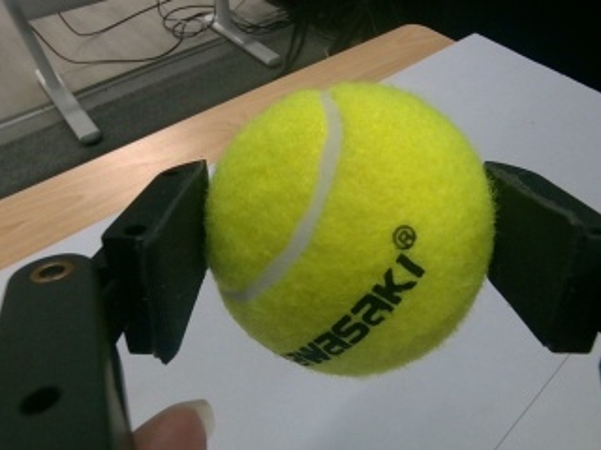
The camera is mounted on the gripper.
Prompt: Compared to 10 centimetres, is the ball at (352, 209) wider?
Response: No

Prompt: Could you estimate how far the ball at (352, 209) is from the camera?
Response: 0.079 metres

